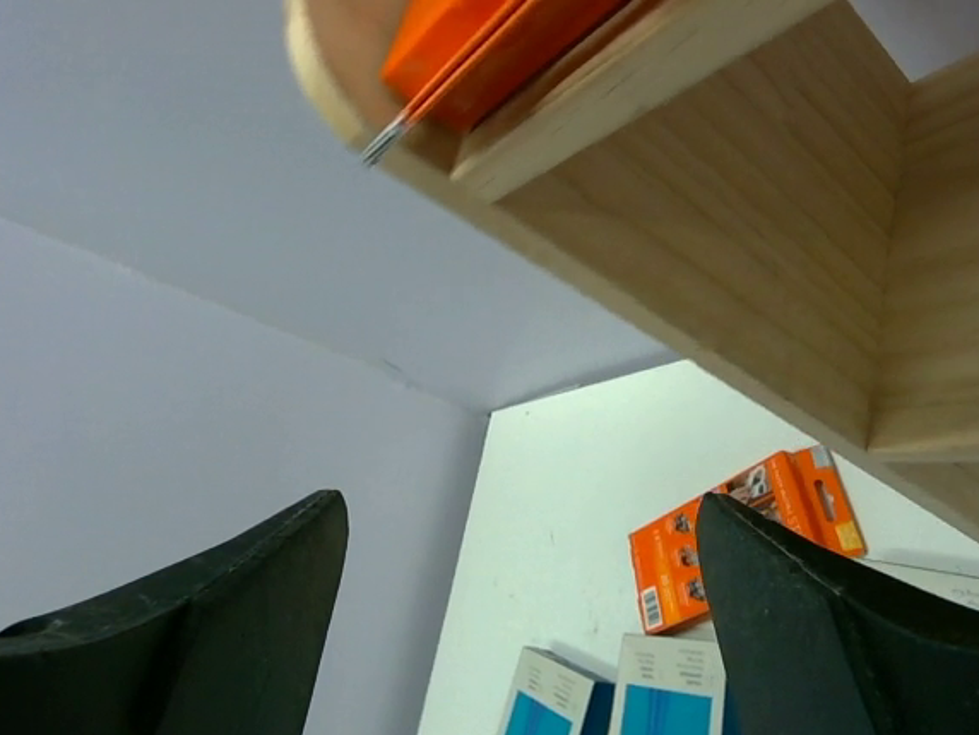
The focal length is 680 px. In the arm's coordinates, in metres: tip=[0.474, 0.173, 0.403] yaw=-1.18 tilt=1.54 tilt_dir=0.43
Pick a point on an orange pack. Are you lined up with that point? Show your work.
Orange pack: pixel (796, 489)
Where the gripper would land if lowered vertically: (912, 660)
Gap right in the picture ~ -0.113 m
Gap up in the picture ~ 0.194 m
Picture right, in the arm's axes = (cos(yaw), sin(yaw)) = (cos(-1.18), sin(-1.18)) = (0.381, -0.925)
Picture up, in the arm's axes = (-sin(yaw), cos(yaw)) = (0.925, 0.381)
Move = gap right * picture right + gap up * picture up = -0.113 * (0.381, -0.925) + 0.194 * (0.925, 0.381) = (0.136, 0.178) m
New position = tip + move = (0.474, 0.173) + (0.136, 0.178) = (0.610, 0.351) m
Length of the move = sqrt(0.136**2 + 0.178**2) = 0.224 m
Lined up (within 0.02 m)? 0.224 >= 0.02, so no
